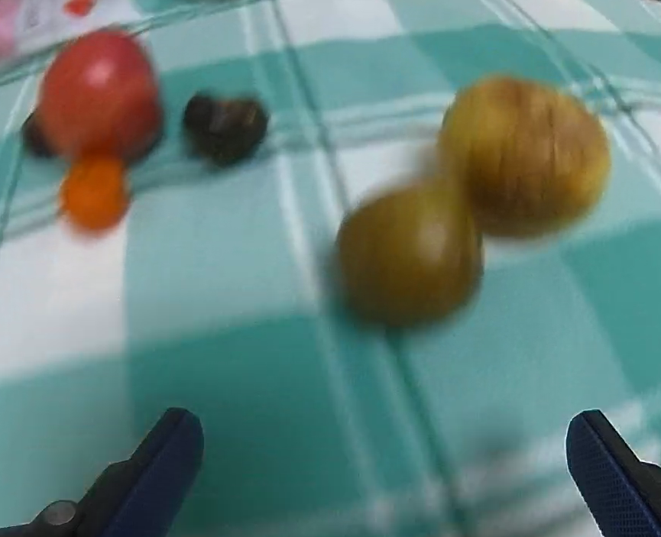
<question>What depth does the camera see point (152, 13) at?</question>
<answer>31.3cm</answer>
<question>Estimate, in the real 3D scene, the distance from point (417, 298) to point (277, 231).</question>
<answer>7.4cm</answer>
<question>From this vantage point, how far off is point (109, 363)?</question>
<answer>15.8cm</answer>
<question>Point (261, 33) nearer to the lens than point (277, 231)?</question>
<answer>no</answer>
<question>Using depth, how far is point (261, 33) from point (152, 13)?</question>
<answer>11.4cm</answer>
<question>Depth-wise, which is further back, point (521, 295) or point (417, 298)?</question>
<answer>point (521, 295)</answer>
<question>Give me the depth of point (493, 168).</question>
<answer>15.0cm</answer>
